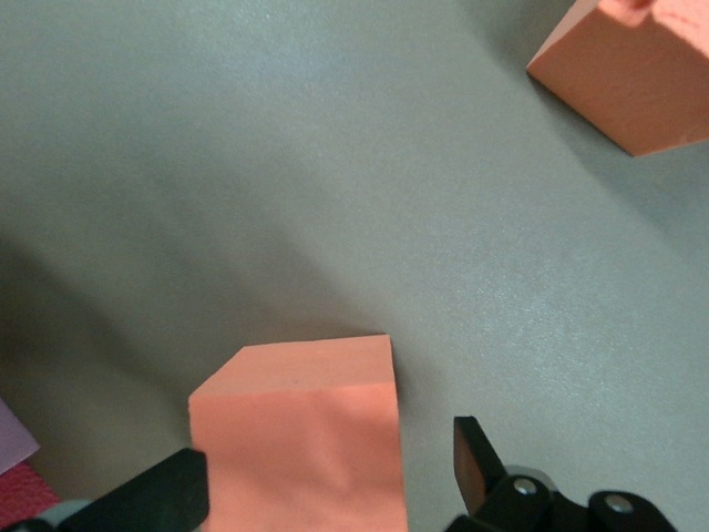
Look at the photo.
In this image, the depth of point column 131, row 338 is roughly 18.0 cm.
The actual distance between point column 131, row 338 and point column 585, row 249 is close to 19.5 cm.
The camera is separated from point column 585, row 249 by 17.8 cm.
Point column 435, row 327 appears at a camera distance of 18.0 cm.
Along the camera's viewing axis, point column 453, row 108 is 17.3 cm out.
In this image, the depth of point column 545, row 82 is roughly 16.9 cm.
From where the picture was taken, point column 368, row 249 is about 17.8 cm away.
